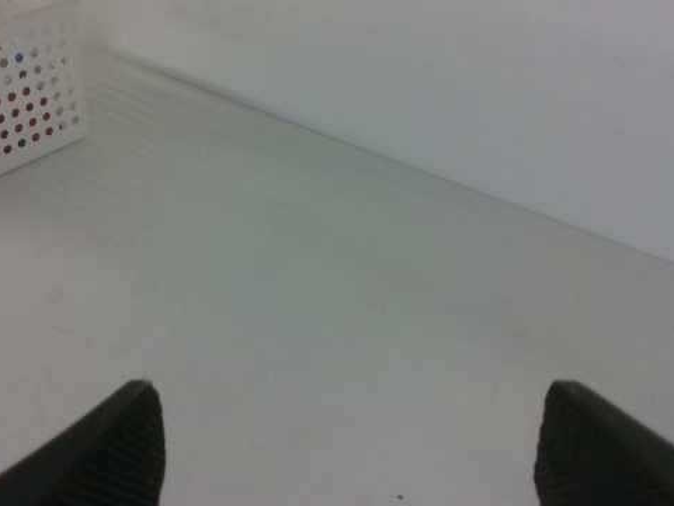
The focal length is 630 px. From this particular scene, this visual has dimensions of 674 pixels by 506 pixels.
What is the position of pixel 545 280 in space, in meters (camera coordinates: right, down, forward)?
(0.183, 0.024, 0.564)

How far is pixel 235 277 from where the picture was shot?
539 mm

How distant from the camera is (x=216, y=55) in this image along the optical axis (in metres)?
0.760

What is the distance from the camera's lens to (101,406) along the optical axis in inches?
4.05

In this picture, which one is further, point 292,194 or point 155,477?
point 292,194

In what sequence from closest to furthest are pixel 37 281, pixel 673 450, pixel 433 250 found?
pixel 673 450 → pixel 37 281 → pixel 433 250

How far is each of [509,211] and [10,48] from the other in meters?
0.490

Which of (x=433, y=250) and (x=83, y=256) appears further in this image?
(x=433, y=250)

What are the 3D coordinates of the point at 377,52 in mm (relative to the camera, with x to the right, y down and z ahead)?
(40, -202, 643)

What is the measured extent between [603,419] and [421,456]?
0.335 metres

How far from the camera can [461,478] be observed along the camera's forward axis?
0.404 m

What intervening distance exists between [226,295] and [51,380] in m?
0.145

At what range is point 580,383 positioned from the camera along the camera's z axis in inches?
18.66

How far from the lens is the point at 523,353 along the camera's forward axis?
493 mm

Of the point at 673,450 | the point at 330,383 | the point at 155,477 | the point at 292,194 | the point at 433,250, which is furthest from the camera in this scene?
the point at 292,194

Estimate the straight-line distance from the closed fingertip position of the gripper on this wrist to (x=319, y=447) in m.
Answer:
0.311

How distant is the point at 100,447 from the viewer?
0.090m

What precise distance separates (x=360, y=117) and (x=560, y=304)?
0.295 m

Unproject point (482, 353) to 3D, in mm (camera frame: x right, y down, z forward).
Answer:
(111, 77, 490)

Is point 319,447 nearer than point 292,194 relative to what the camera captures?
Yes

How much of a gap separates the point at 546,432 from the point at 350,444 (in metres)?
0.319

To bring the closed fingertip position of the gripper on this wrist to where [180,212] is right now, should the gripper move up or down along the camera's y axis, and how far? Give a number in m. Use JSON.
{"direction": "up", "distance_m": 0.070}

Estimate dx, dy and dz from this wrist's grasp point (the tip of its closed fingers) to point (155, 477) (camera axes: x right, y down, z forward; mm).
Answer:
(-36, 8, -7)

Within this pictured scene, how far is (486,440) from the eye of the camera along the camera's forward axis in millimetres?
428

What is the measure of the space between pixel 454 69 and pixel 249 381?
353mm

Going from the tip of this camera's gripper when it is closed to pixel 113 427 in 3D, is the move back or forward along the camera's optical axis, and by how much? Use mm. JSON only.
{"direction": "back", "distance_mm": 24}

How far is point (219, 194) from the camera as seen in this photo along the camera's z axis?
63.4 centimetres
